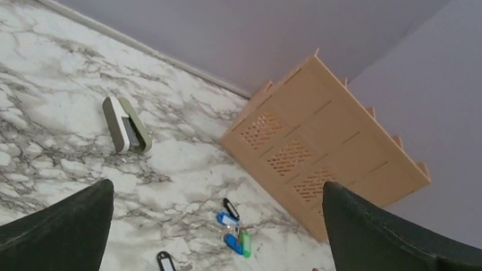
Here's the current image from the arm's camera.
[request] What's the biggest dimension of the stapler?
[reply] 93 millimetres.
[request] Hey, how wide's the stapler?
[reply] 52 millimetres.
